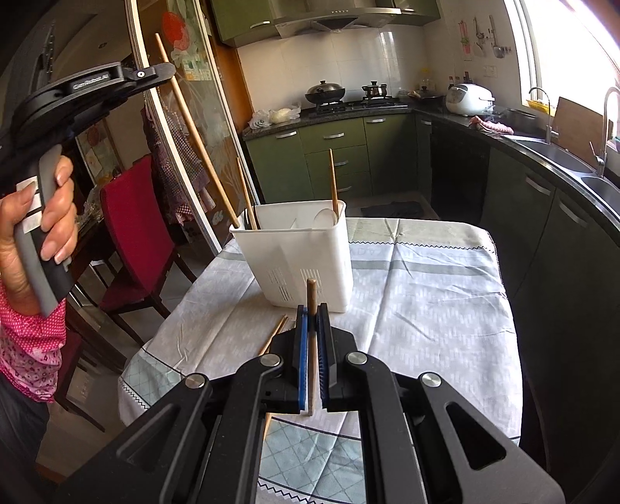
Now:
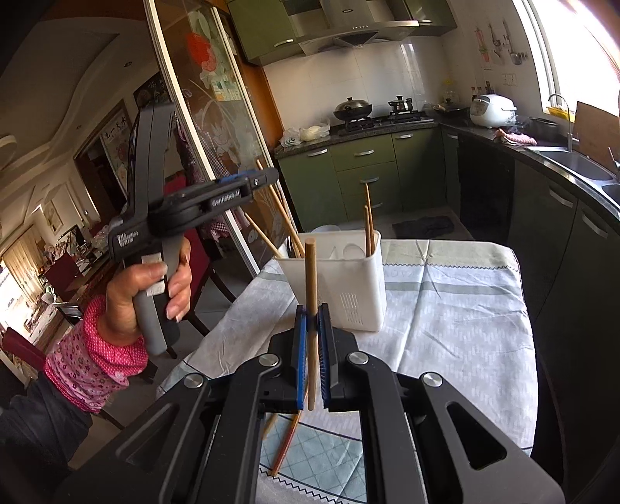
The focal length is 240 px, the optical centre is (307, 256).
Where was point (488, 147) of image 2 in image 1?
[463, 133]
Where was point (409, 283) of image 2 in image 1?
[377, 262]
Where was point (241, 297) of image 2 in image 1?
[200, 279]
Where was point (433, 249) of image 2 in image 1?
[403, 228]
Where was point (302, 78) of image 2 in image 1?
[276, 60]
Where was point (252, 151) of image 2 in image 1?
[219, 132]
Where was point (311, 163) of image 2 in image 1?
[279, 145]
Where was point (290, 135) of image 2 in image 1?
[259, 117]
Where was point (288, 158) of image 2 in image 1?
[256, 140]
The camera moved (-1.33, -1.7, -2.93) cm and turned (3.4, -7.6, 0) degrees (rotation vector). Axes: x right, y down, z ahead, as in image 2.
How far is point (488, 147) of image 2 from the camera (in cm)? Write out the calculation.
Match in image 1: (463, 133)
Lens distortion: too large to triangulate
Depth ≈ 83.1 cm
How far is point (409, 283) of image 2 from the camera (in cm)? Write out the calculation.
Match in image 1: (377, 262)
Lens distortion: too large to triangulate
Depth ≈ 42.3 cm
